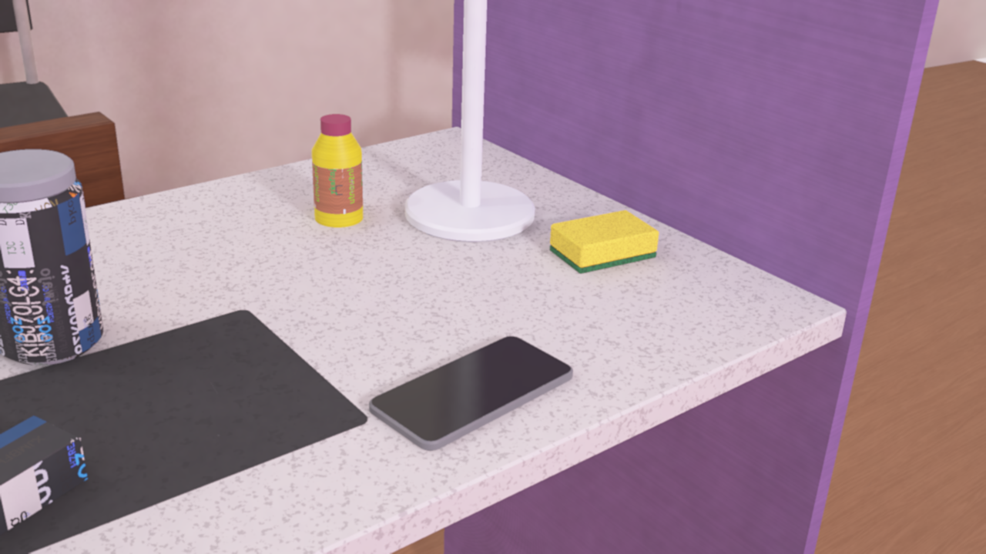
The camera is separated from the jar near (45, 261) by 77.5 centimetres.
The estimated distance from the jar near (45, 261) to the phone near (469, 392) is 32.7 centimetres.
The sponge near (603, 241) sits 98.8 centimetres from the camera.
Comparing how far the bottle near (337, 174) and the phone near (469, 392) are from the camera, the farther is the bottle.
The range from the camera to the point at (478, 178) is 107.4 centimetres.
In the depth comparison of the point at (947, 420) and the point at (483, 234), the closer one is the point at (483, 234).
